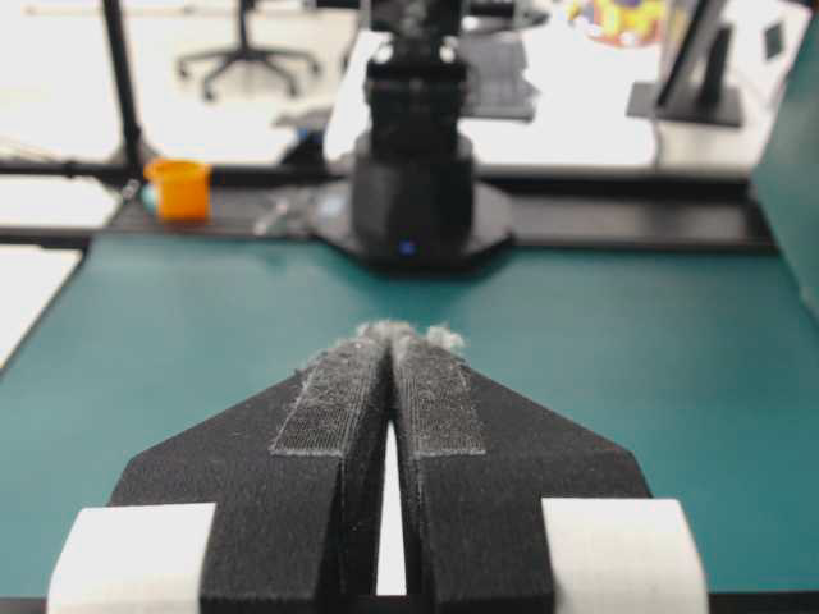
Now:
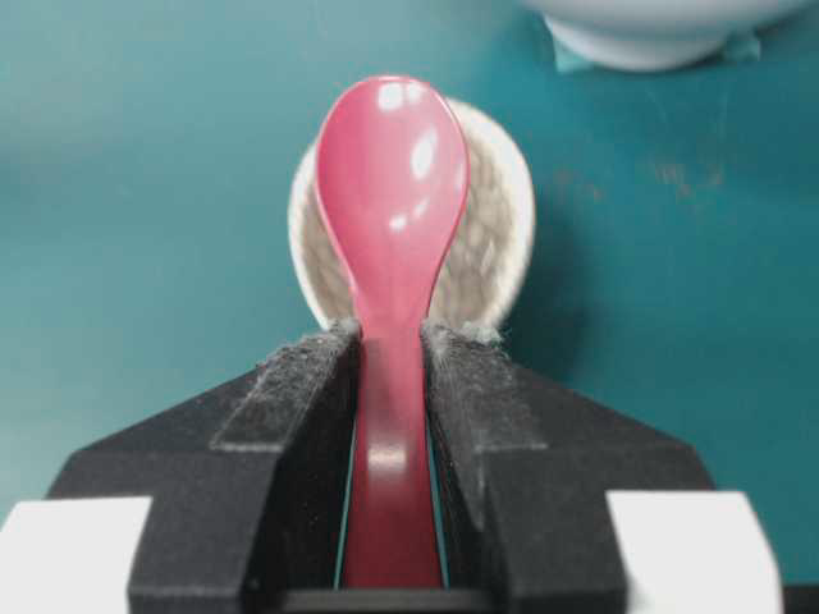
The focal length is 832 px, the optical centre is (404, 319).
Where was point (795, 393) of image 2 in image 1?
out of view
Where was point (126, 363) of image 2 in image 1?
out of view
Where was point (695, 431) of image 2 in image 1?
out of view
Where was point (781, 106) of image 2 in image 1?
out of view
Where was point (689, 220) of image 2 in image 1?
out of view
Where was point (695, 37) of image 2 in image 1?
out of view
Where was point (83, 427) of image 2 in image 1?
out of view
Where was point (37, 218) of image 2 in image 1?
out of view
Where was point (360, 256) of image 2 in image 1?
out of view
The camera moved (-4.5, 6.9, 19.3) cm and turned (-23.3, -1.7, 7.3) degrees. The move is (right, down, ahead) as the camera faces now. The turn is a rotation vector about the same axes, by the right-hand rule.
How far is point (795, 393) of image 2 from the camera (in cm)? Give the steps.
In image 1: out of view, so can't triangulate
Depth ≈ 20.7 cm
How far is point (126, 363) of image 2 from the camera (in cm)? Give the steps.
In image 1: out of view, so can't triangulate
Depth ≈ 23.0 cm
